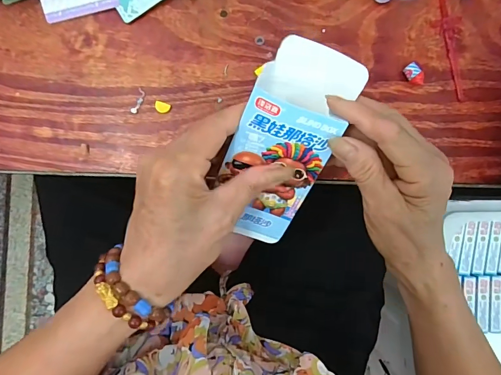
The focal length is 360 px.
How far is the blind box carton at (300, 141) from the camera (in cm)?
24.8
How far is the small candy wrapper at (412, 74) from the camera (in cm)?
32.3
